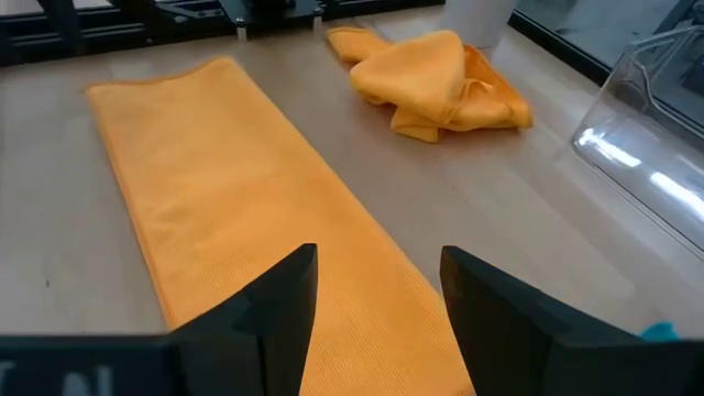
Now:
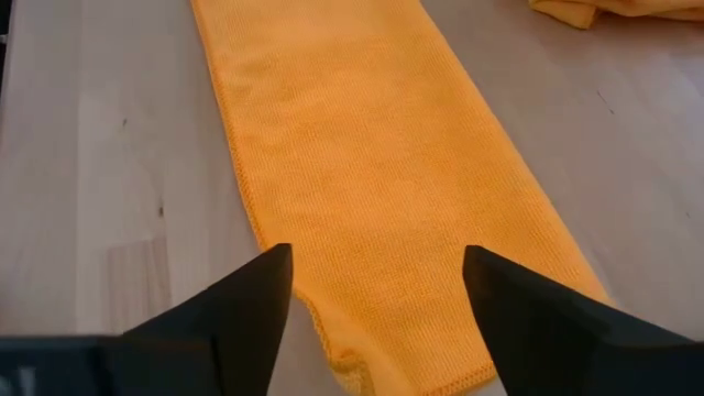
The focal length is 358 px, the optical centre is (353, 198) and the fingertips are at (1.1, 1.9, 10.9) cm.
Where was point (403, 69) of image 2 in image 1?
[300, 197]
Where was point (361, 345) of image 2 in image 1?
out of view
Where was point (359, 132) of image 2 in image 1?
[270, 255]
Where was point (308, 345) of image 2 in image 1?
out of view
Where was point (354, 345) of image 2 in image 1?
out of view
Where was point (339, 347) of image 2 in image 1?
out of view
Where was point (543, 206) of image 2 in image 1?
[424, 287]
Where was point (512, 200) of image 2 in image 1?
[400, 287]
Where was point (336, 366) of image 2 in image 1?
out of view
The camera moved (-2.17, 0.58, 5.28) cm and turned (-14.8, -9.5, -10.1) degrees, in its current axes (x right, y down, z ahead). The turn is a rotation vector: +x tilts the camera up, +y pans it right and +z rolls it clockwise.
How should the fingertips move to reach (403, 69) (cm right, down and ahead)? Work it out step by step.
Same point in image 1: (300, 197)
Lens distortion: small
With the camera's turn undone = (300, 197) rotated by (14.8, 9.5, 10.1) degrees = (368, 99)
Disparity in x = 368 - 403 = -35 px
Pixels from centre = 368 - 353 = 15 px
Depth = (focal length × move right - pixels from centre × move ahead) / disparity = (358 × (-2.17) - 15 × 5.28) / (-35) = (-776.86 - 79.2) / (-35) = -856.06 / (-35) = 24.5 cm
Right of the camera = (x - centre x) × depth / focal length = (403 - 353) × 24.5 / 358 = 3.4 cm
Down from the camera = (y - centre y) × depth / focal length = (69 - 198) × 24.5 / 358 = -8.8 cm
From the fingertips = (right, down, depth) - fingertips = (3.4, -8.8, 24.5) - (1.1, 1.9, 10.9) = (2.3, -10.7, 13.6) cm
Is that point where the fingertips would close? no
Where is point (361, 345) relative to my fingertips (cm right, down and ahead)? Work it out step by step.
Same point in image 1: out of view, so can't triangulate
Depth ≈ 17.6 cm
Right of the camera = (x - centre x) × depth / focal length = (361 - 353) × 17.6 / 358 = 0.4 cm
Down from the camera = (y - centre y) × depth / focal length = (345 - 198) × 17.6 / 358 = 7.2 cm
From the fingertips = (right, down, depth) - fingertips = (0.4, 7.2, 17.6) - (1.1, 1.9, 10.9) = (-0.7, 5.3, 6.7) cm
Is that point where the fingertips would close? no
